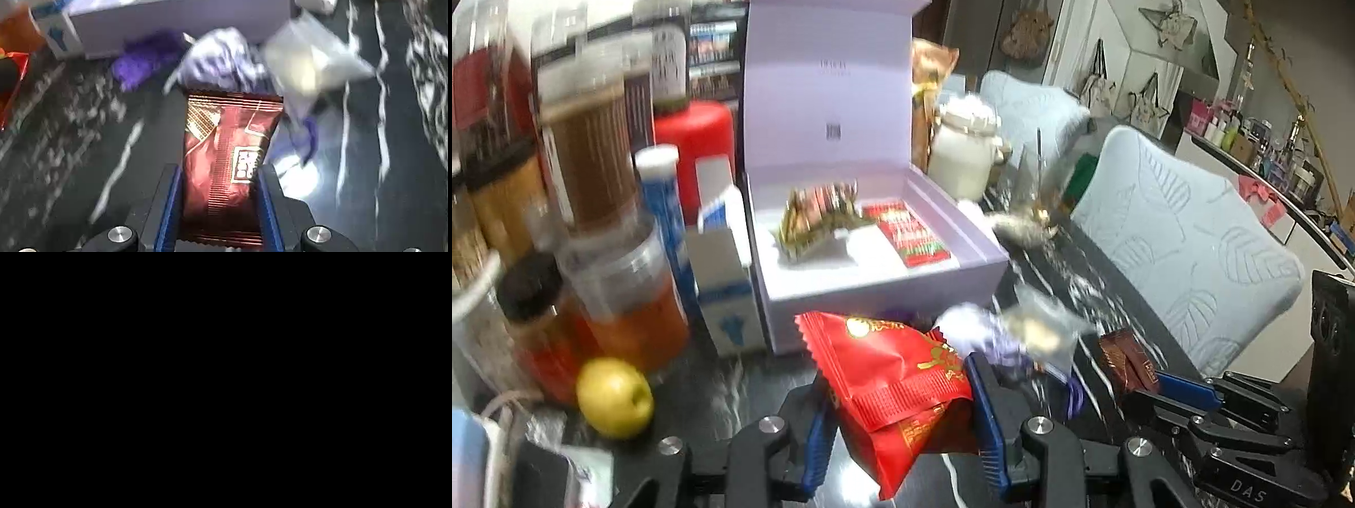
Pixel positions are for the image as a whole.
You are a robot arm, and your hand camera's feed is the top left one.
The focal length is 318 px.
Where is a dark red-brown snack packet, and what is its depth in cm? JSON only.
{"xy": [226, 165], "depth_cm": 11.9}
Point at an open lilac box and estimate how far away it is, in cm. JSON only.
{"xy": [185, 10], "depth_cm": 28.4}
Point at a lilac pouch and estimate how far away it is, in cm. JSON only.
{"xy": [220, 57], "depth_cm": 23.7}
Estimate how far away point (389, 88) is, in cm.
23.3
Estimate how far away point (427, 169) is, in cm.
17.7
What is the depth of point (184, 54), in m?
0.304
